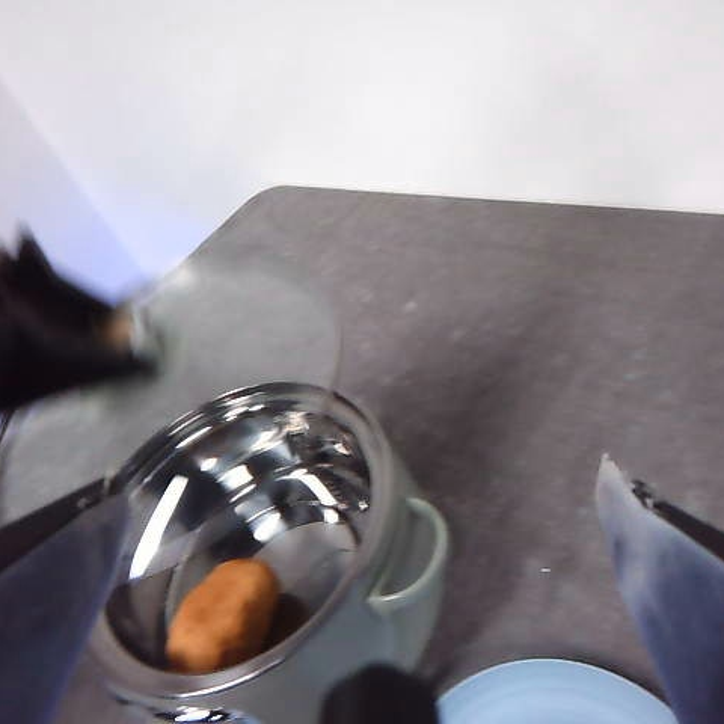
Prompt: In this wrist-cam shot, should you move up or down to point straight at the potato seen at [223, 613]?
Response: down

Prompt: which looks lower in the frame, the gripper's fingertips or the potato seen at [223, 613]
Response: the potato seen at [223, 613]

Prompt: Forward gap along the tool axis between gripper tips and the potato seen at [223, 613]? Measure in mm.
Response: 241 millimetres

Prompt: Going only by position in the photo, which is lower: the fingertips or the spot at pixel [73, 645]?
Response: the spot at pixel [73, 645]

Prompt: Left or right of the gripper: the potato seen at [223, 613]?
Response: left

